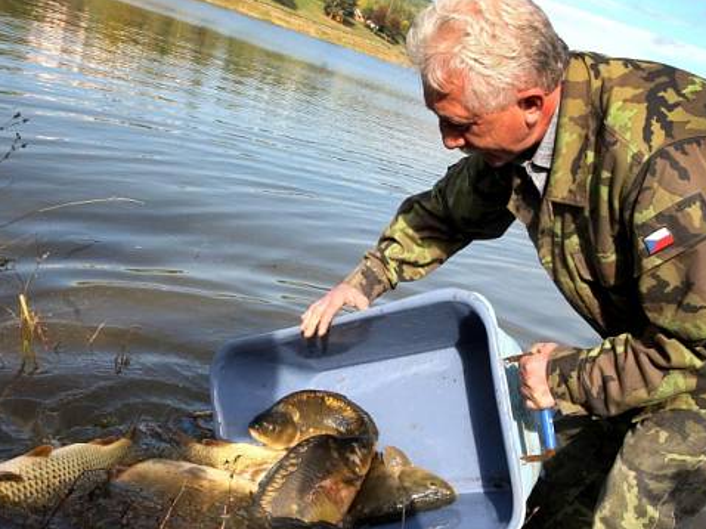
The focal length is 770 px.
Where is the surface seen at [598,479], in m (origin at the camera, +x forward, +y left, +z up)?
(3.83, -1.24, -1.09)

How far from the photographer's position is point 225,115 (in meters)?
16.6

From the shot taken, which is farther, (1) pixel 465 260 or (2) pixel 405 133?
(2) pixel 405 133

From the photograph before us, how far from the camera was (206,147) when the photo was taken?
13.1 meters

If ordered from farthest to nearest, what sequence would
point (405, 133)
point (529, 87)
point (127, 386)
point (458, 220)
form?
point (405, 133)
point (127, 386)
point (458, 220)
point (529, 87)

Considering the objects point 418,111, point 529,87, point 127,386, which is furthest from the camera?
point 418,111

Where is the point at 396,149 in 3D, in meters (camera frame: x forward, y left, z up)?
(20.17, -1.12, 2.93)

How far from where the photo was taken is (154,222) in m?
8.57

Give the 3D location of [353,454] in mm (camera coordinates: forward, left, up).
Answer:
(3960, -4, -993)

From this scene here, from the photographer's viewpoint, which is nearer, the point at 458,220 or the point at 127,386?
the point at 458,220

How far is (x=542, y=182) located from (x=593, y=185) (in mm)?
244

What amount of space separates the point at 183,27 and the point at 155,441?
3481 cm

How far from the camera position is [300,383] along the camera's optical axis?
4677 millimetres

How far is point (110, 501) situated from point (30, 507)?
409 mm

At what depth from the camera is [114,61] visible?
18.9 meters

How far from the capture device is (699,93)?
281 cm

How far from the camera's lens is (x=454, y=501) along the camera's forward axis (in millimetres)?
4156

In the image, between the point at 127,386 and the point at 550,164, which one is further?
the point at 127,386

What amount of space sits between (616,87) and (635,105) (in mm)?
117

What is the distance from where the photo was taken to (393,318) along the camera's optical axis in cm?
423

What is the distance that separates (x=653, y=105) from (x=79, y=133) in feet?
32.7

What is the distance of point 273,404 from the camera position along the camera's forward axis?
461 centimetres

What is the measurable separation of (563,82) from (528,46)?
0.29 meters
